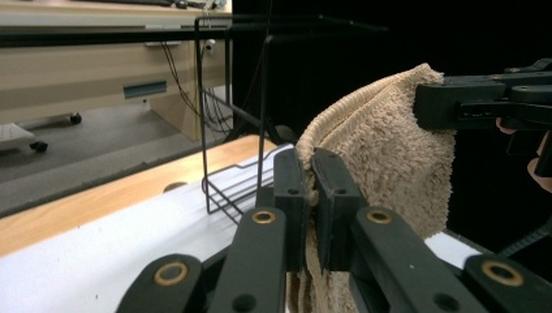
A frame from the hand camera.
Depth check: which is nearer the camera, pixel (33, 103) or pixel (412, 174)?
pixel (412, 174)
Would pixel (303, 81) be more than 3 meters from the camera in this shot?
nope
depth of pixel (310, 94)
approx. 1.37 meters
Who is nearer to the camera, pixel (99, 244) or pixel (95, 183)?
pixel (99, 244)
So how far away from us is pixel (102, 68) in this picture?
approx. 1.23 meters
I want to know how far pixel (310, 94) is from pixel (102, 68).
approx. 0.94 meters
